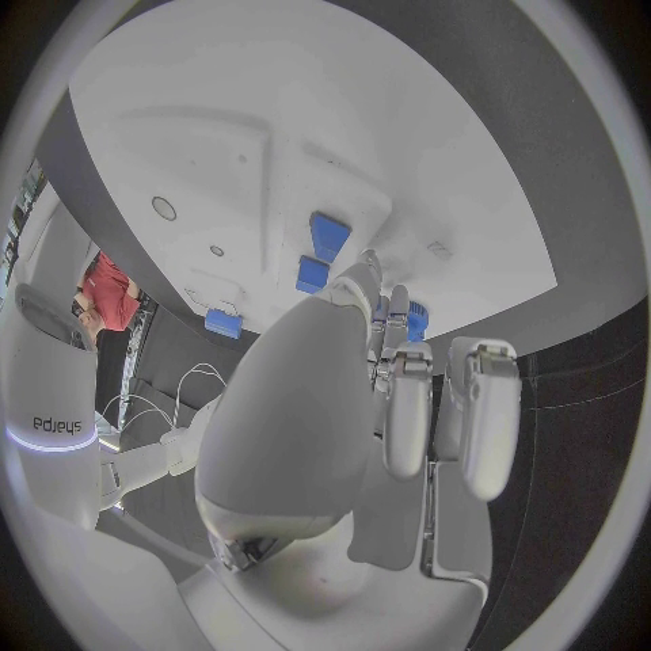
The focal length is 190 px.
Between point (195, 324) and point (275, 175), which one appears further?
point (195, 324)

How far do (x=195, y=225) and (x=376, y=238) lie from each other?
134 millimetres

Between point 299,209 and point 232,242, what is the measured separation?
0.063 metres

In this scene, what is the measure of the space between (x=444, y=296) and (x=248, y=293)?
21.7 cm

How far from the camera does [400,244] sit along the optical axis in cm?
11.6

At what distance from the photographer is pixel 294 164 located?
7.7 cm

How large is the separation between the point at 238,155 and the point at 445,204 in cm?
11.1

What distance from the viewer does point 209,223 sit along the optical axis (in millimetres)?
107

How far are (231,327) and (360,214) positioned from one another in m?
0.260

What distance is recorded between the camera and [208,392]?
1188 millimetres

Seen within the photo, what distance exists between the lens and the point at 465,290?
13.6 centimetres

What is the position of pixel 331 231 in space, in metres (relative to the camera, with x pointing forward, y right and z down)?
(0.096, 0.001, -0.042)

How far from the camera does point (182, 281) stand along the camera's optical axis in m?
0.210

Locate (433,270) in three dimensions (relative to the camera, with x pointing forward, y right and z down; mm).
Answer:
(128, 82, -35)

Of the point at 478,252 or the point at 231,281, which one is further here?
the point at 231,281

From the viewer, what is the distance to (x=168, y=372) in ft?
3.442

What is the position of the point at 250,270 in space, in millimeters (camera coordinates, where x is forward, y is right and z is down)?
(154, -72, -41)

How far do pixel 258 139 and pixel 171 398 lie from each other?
61.11 inches

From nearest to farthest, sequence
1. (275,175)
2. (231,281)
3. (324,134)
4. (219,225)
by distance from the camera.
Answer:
(324,134)
(275,175)
(219,225)
(231,281)

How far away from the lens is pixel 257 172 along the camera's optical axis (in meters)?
0.077

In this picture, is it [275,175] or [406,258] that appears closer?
[275,175]

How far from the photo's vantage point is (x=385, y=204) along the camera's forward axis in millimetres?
86

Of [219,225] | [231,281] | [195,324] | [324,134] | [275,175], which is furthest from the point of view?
[195,324]
